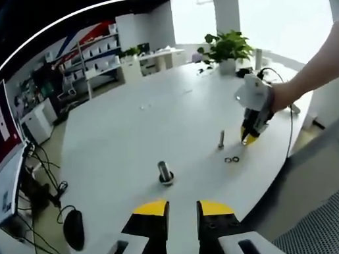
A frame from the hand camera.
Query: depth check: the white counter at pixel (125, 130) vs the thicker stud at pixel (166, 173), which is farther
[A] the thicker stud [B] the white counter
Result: B
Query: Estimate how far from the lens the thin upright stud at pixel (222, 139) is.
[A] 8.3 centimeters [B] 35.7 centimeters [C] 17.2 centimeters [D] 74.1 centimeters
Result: B
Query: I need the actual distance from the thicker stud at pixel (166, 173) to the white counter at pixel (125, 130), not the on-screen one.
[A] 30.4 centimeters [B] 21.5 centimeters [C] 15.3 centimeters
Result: A
